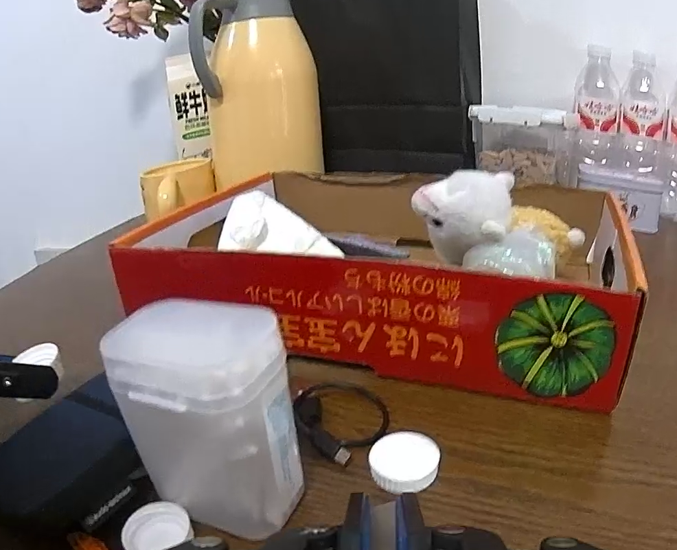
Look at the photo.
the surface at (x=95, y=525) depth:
0.170 m
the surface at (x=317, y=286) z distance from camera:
0.268 m
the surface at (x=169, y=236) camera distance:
0.382 m
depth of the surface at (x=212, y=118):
0.595 m
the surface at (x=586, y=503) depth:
0.178 m
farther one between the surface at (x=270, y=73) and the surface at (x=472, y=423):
the surface at (x=270, y=73)
